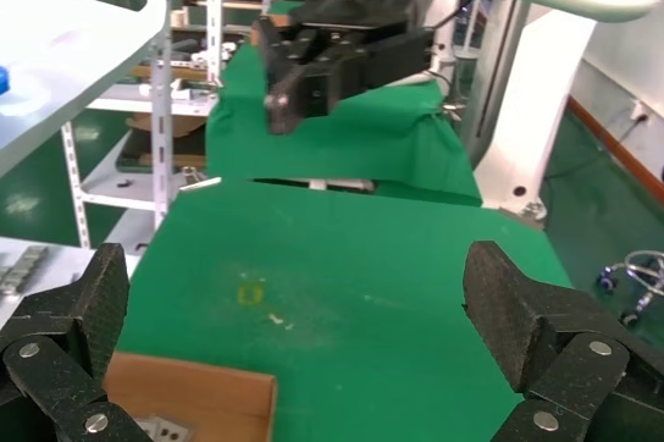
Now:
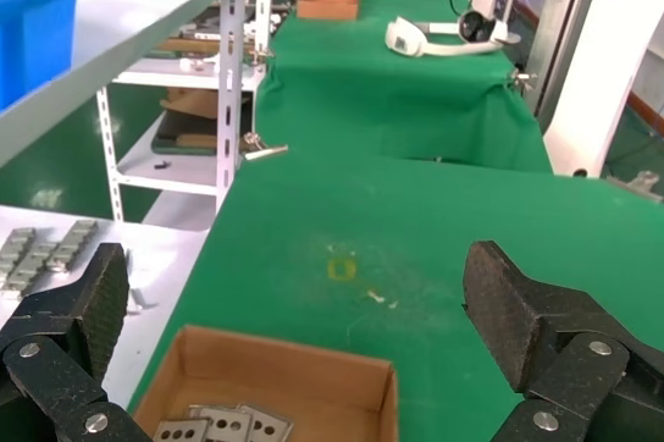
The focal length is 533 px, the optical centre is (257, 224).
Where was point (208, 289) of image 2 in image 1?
[131, 314]
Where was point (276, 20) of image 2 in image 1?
[231, 47]
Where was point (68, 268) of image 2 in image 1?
[19, 291]
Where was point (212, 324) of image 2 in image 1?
[131, 344]
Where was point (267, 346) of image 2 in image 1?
[166, 364]
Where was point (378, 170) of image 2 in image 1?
[298, 201]
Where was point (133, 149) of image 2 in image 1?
[98, 168]
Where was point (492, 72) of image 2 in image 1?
[422, 103]
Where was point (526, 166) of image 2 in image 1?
[454, 189]
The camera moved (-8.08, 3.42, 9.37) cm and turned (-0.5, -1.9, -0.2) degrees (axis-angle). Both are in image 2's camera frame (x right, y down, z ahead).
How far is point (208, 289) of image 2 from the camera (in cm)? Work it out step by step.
In image 1: (131, 314)
Lens distortion: small
Without the rotation = (131, 314) rotated by (0.5, 1.9, 0.2) degrees = (149, 308)
Parallax in x = 149 - 208 = -59 px
Pixels from centre = 149 - 257 = -108 px
Depth = (focal length × move right - pixels from centre × move ahead) / parallax = (533 × (-8.08) - (-108) × 9.37) / (-59) = (-4306.64 - (-1011.96)) / (-59) = -3294.68 / (-59) = 55.8 cm
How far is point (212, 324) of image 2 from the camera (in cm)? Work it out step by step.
In image 1: (131, 344)
Lens distortion: small
Without the rotation = (131, 344) rotated by (0.5, 1.9, 0.2) degrees = (149, 338)
Parallax in x = 149 - 212 = -63 px
Pixels from centre = 149 - 257 = -108 px
Depth = (focal length × move right - pixels from centre × move ahead) / parallax = (533 × (-8.08) - (-108) × 9.37) / (-63) = (-4306.64 - (-1011.96)) / (-63) = -3294.68 / (-63) = 52.3 cm
